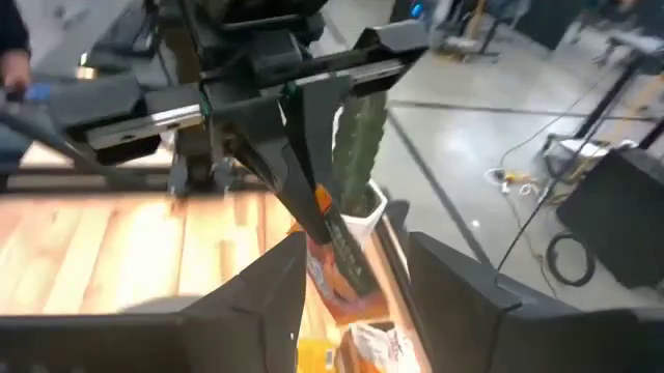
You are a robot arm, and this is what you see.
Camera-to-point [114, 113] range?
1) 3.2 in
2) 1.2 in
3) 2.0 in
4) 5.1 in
4) 5.1 in
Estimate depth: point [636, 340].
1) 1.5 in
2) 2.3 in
1) 1.5 in
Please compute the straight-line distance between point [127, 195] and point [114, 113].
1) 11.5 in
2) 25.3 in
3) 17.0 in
2) 25.3 in
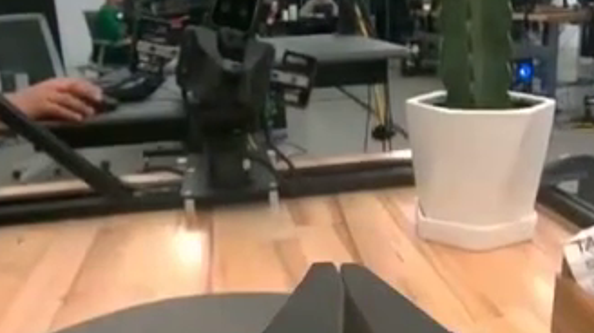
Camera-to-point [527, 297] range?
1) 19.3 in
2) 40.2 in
1) 19.3 in
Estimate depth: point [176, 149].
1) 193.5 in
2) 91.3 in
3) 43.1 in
3) 43.1 in
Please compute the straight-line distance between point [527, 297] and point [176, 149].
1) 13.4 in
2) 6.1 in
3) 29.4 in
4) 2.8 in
3) 29.4 in
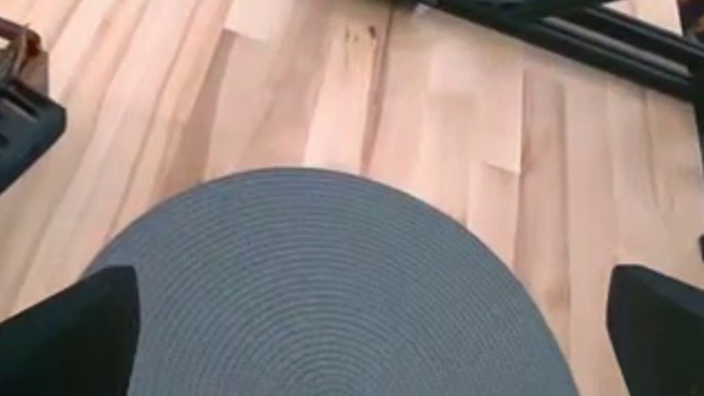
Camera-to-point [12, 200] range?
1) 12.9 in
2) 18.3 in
2) 18.3 in
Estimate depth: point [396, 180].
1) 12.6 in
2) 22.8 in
2) 22.8 in
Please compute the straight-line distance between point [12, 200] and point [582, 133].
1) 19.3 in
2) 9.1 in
1) 19.3 in
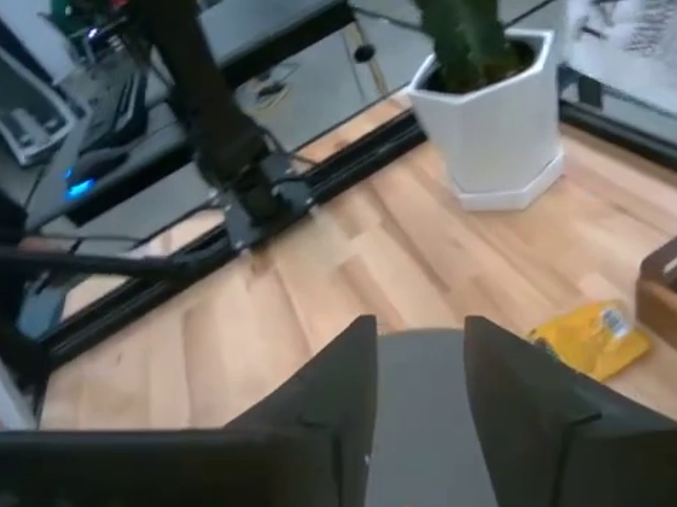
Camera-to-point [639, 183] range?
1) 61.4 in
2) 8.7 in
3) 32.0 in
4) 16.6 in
4) 16.6 in
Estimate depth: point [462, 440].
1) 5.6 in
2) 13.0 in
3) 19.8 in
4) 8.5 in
2) 13.0 in
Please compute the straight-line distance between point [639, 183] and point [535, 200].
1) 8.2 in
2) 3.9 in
2) 3.9 in
